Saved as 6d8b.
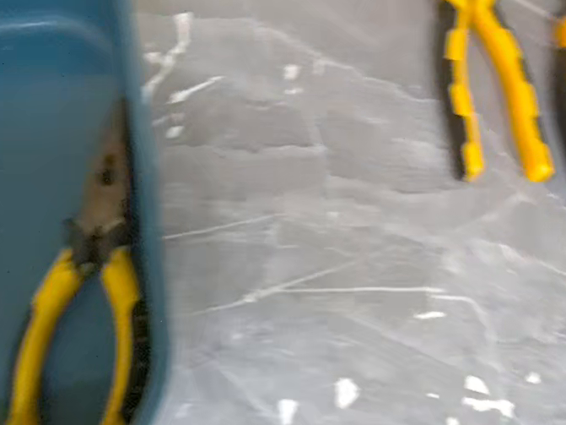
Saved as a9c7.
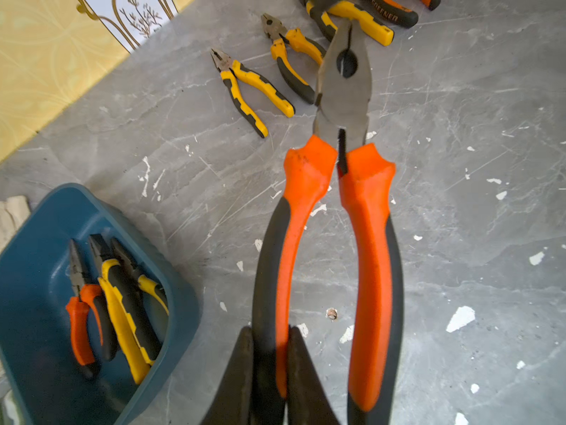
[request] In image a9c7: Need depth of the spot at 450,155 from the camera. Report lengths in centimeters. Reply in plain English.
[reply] The depth is 25 cm.
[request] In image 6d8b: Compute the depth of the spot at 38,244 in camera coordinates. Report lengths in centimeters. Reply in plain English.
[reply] About 28 cm from the camera.
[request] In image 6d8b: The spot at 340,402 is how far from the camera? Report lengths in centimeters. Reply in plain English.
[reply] About 27 cm.
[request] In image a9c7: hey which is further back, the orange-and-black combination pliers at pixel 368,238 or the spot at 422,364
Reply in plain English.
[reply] I think the spot at 422,364.
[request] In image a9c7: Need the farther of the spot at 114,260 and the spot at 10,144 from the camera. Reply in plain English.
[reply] I'd go with the spot at 10,144.
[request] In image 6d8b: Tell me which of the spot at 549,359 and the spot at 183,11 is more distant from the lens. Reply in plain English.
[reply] the spot at 183,11
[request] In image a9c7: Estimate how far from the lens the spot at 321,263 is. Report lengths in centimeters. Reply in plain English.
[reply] Looks like 24 cm.
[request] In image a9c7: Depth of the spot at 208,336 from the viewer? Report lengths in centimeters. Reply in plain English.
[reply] Roughly 25 cm from the viewpoint.
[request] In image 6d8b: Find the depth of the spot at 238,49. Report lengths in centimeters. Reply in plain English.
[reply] It's 33 cm away.
